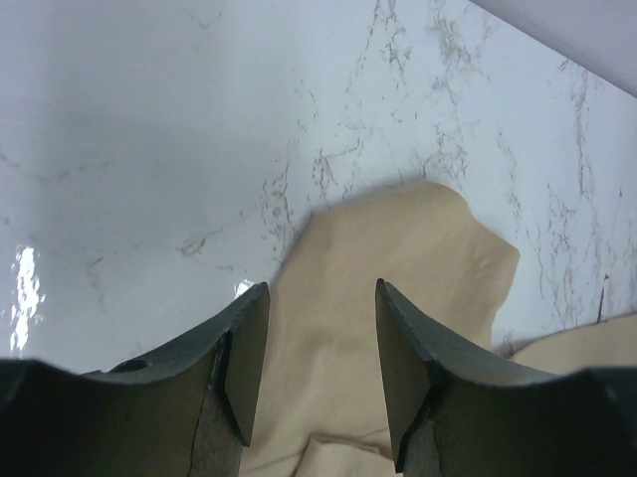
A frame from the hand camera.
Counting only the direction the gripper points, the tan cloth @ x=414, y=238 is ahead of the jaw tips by 74 millimetres.
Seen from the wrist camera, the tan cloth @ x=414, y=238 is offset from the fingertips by 58 millimetres to the right.
